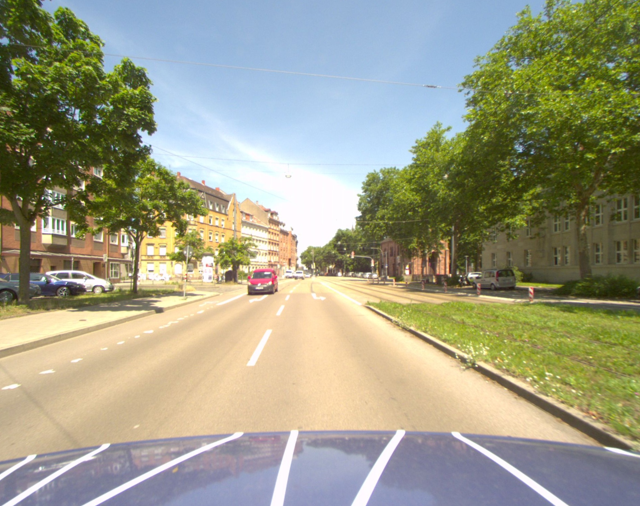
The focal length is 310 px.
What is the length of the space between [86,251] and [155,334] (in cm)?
3479

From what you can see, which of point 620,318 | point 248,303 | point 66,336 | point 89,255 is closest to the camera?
point 66,336

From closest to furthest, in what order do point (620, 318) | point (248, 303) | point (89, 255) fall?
point (620, 318) → point (248, 303) → point (89, 255)

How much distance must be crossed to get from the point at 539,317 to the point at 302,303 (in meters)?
8.60

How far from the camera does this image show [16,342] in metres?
6.60

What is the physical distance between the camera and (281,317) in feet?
36.2

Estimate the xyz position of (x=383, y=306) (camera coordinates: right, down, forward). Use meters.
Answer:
(2.19, 1.91, 11.33)

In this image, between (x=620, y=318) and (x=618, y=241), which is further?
(x=618, y=241)

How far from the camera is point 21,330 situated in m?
7.63

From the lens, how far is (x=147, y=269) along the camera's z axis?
192 feet

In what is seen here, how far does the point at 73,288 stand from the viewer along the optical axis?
52.4 feet

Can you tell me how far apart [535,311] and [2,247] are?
36.7 metres

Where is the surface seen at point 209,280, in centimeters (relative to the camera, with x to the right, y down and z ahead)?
(-1489, 373, 4047)

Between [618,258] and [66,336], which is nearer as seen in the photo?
[66,336]

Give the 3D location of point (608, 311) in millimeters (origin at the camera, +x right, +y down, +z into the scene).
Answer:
(8763, 1828, 10305)

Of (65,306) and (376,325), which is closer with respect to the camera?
(376,325)

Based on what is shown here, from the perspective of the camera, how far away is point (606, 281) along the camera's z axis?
18.4 m

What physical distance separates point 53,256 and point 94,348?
29.4 meters

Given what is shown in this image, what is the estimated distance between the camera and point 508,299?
15313mm

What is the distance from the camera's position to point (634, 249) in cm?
2773

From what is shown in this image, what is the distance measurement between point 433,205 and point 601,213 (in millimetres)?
14040

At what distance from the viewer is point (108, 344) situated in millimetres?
7141

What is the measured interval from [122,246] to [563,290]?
49.0m
